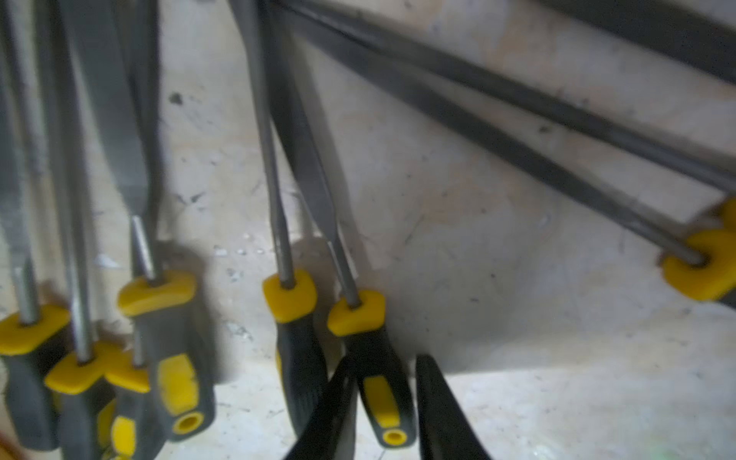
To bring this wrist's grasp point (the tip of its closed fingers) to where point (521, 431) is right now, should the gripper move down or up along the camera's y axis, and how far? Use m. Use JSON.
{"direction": "down", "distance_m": 0.030}

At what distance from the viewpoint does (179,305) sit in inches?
2.89

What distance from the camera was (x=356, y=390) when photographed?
0.087 meters

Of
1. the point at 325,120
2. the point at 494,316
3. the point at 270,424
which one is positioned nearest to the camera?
the point at 325,120

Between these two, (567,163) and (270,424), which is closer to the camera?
(567,163)

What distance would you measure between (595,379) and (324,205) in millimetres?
111

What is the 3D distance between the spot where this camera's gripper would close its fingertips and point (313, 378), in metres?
0.029

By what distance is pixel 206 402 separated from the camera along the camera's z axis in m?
0.089

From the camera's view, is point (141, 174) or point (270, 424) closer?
point (141, 174)

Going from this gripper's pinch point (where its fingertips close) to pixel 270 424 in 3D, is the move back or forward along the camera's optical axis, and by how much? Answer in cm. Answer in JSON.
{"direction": "forward", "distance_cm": 2.0}

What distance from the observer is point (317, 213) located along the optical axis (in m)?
0.069

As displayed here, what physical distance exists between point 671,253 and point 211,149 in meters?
0.122

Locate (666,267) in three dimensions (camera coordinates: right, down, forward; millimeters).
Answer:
(81, 11, 71)

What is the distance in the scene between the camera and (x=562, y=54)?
0.052 m

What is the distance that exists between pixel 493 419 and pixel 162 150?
0.143 m

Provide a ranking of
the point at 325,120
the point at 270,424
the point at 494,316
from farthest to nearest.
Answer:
1. the point at 270,424
2. the point at 494,316
3. the point at 325,120

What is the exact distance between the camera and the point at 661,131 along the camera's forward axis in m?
0.057

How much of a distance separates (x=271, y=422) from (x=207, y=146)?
0.367 ft

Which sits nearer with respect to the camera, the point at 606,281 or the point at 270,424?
the point at 606,281

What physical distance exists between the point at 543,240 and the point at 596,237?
0.014 metres

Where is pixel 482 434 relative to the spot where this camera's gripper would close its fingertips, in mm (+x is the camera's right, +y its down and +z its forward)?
(41, 33, 16)

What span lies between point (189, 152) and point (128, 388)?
8.2 cm

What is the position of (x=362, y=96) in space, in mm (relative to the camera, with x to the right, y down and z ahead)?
(-3, -27, 57)

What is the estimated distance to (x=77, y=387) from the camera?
0.275ft

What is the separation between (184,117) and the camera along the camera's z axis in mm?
60

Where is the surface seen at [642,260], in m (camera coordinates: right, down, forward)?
(0.074, 0.009, 0.071)

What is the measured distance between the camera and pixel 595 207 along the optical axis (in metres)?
0.065
